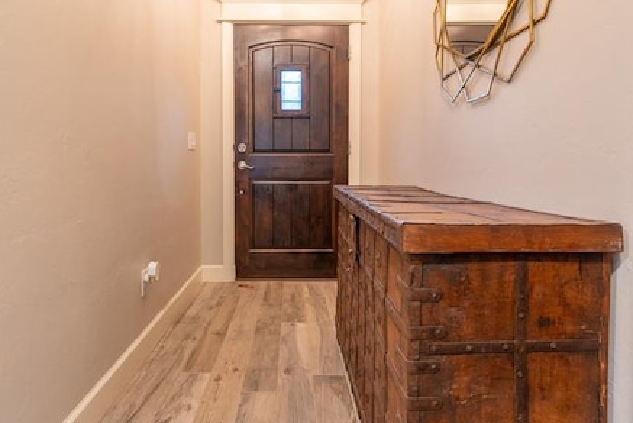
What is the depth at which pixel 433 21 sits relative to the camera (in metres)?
1.82

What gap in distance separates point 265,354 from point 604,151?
1.66 m

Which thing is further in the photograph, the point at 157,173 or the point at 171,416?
the point at 157,173

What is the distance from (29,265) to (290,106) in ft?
7.91

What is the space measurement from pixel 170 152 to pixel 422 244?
188cm

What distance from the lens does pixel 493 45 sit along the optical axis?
1336mm

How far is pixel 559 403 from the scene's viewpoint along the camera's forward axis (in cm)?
97

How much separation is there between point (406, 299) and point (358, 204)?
1.73 feet

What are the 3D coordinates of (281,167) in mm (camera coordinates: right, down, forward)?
(-282, -355, 3273)

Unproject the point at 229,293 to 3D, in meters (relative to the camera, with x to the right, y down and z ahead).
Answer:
(-0.63, 0.57, 3.02)

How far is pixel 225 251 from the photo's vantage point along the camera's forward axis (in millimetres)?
3295

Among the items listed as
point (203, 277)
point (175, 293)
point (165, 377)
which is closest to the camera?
point (165, 377)

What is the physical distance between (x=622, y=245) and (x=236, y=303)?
2.30m

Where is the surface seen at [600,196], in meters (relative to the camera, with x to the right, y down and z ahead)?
(0.61, -0.04, 0.94)

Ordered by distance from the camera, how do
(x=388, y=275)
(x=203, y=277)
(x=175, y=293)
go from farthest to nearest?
(x=203, y=277) → (x=175, y=293) → (x=388, y=275)

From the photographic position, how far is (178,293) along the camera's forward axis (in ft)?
8.51

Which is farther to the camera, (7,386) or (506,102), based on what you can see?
(506,102)

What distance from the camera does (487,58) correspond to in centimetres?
139

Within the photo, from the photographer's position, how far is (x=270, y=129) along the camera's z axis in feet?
10.6

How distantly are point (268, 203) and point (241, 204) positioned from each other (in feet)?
0.71

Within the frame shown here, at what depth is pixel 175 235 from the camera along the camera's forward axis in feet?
8.36

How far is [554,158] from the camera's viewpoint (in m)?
1.08
